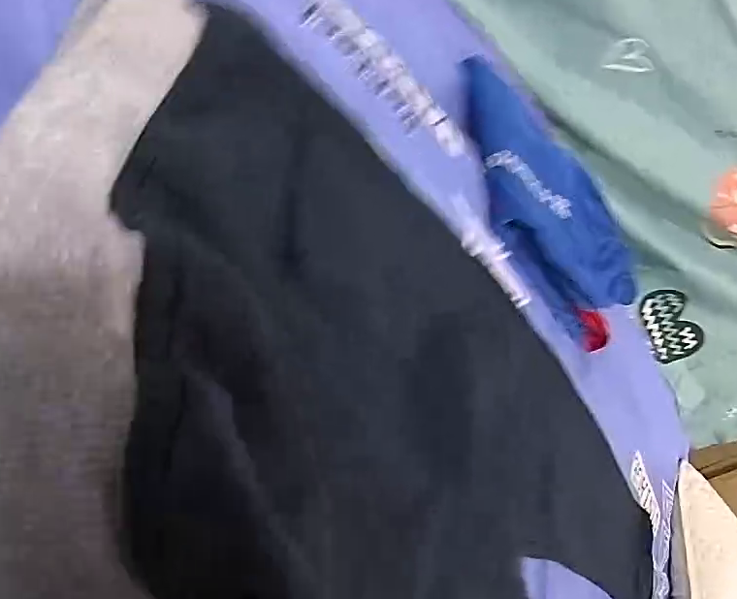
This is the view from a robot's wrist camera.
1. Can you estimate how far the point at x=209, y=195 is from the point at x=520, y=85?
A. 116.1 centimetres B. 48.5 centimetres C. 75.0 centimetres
B
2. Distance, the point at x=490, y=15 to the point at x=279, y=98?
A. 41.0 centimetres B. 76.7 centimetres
A
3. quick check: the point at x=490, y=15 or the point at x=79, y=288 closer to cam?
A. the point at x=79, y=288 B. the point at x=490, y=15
A
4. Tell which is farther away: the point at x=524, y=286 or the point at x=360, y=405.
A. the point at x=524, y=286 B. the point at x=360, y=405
A
